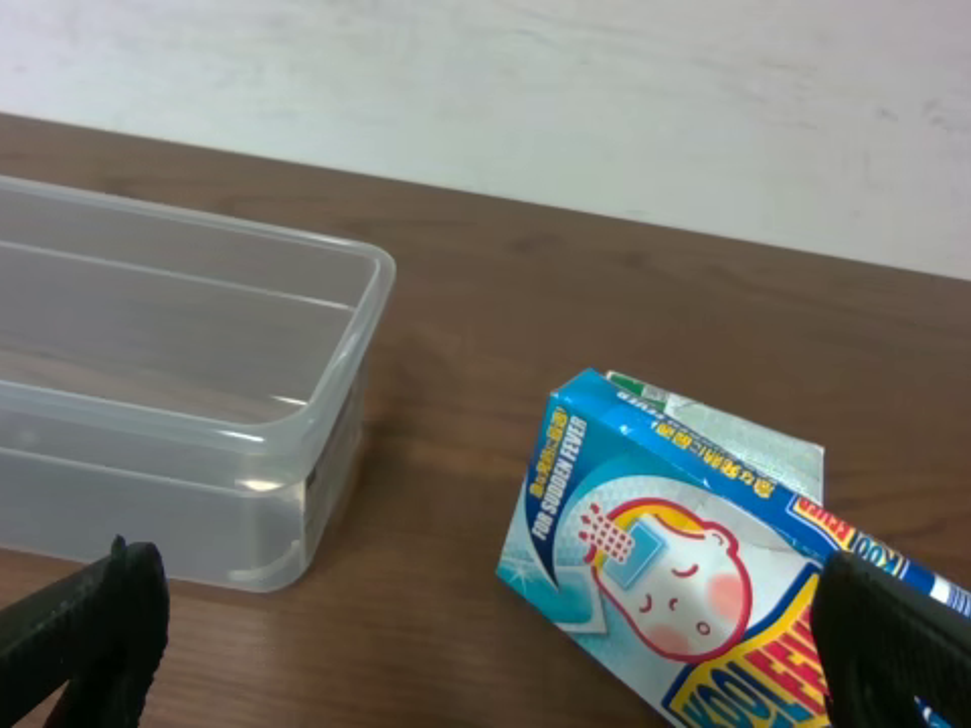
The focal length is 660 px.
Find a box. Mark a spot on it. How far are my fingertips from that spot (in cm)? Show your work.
Where the fingertips would meet: pixel (486, 602), depth ~ 9.5 cm
Box: pixel (110, 342), depth ~ 32.8 cm
Ahead = object depth - fingertip depth = 32.8 - 9.5 = 23.3 cm
Right of the fingertips ~ -18.9 cm
Down from the fingertips ~ -4.4 cm
Straight-line distance = sqrt(ahead**2 + right**2 + down**2) = sqrt(23.3**2 + (-18.9)**2 + (-4.4)**2) = 30.3 cm
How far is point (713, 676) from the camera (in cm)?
21.8
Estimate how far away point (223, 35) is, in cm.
51.7
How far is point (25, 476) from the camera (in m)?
0.229
